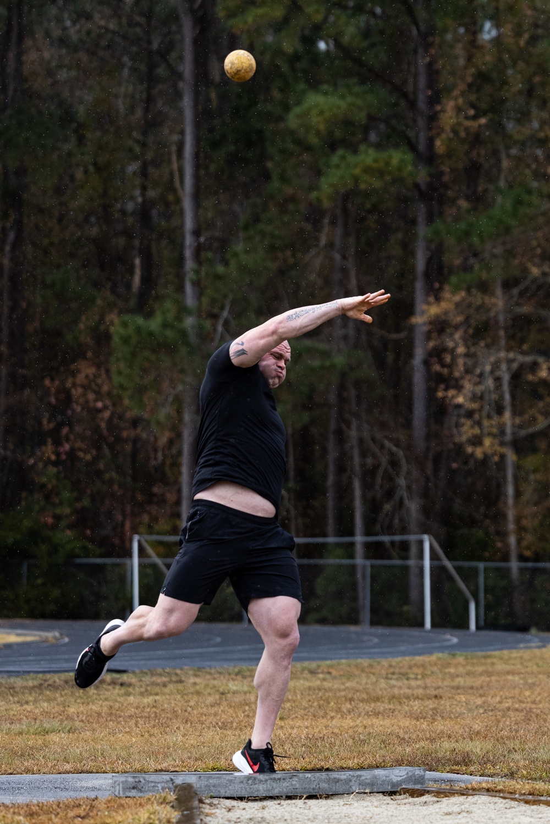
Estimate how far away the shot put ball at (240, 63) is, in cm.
1052.3
